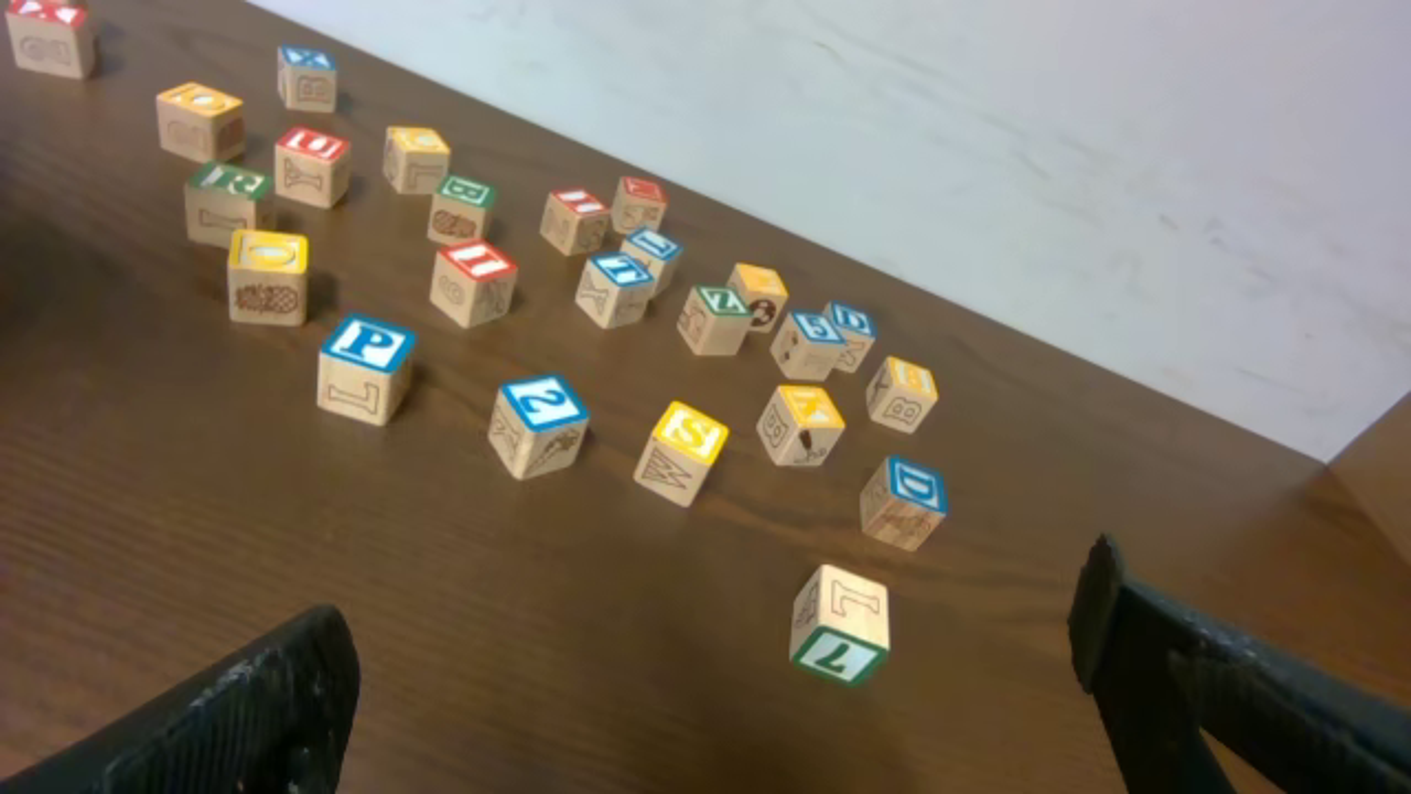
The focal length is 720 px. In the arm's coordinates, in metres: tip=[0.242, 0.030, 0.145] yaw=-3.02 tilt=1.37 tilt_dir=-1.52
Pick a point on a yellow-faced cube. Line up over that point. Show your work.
Yellow-faced cube: at (688, 437)
Spot straight below the gripper: below the picture
Error right in the picture ~ 0.036 m
Error up in the picture ~ 0.189 m
Picture right, in the arm's axes = (cos(yaw), sin(yaw)) = (cos(-3.02), sin(-3.02)) = (-0.993, -0.121)
Picture up, in the arm's axes = (-sin(yaw), cos(yaw)) = (0.121, -0.993)
Move = error right * picture right + error up * picture up = 0.036 * (-0.993, -0.121) + 0.189 * (0.121, -0.993) = (-0.013, -0.192) m
Target = tip + move = (0.242, 0.030) + (-0.013, -0.192) = (0.229, -0.162) m
Distance to move = sqrt((-0.013)**2 + (-0.192)**2) = 0.192 m
Lined up before the move (within 0.02 m)? 0.192 >= 0.02, so no
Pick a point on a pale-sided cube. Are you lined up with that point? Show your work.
Pale-sided cube: at (541, 415)
Spot straight below the gripper: below the picture
Error right in the picture ~ -0.029 m
Error up in the picture ~ 0.177 m
Picture right, in the arm's axes = (cos(yaw), sin(yaw)) = (cos(-3.02), sin(-3.02)) = (-0.993, -0.121)
Picture up, in the arm's axes = (-sin(yaw), cos(yaw)) = (0.121, -0.993)
Move = error right * picture right + error up * picture up = -0.029 * (-0.993, -0.121) + 0.177 * (0.121, -0.993) = (0.050, -0.172) m
Target = tip + move = (0.242, 0.030) + (0.050, -0.172) = (0.292, -0.142) m
Distance to move = sqrt(0.050**2 + (-0.172)**2) = 0.179 m
Lined up (within 0.02 m)? 0.179 >= 0.02, so no
